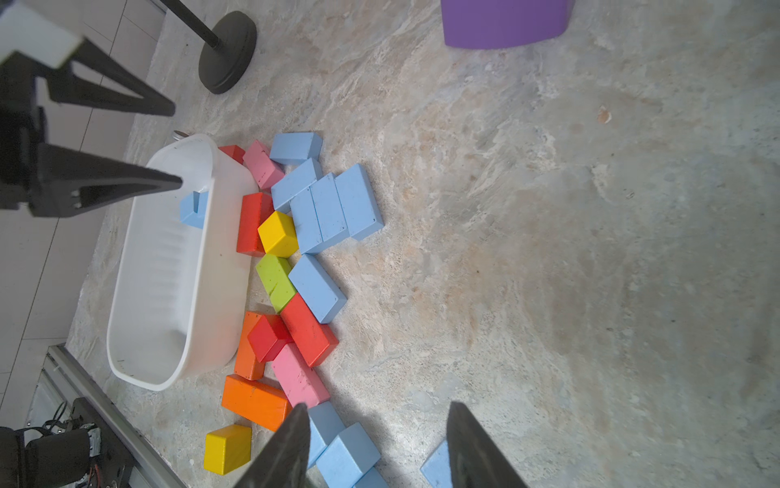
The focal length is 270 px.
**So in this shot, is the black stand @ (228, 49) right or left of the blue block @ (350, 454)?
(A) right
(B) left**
(B)

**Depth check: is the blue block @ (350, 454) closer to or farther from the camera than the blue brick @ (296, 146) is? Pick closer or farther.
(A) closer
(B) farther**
(A)

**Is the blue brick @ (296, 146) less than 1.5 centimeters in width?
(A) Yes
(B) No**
(B)

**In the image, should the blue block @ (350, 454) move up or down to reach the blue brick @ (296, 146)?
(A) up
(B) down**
(A)

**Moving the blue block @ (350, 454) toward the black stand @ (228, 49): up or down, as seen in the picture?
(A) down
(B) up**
(B)

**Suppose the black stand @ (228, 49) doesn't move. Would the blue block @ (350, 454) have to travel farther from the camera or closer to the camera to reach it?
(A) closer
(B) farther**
(B)

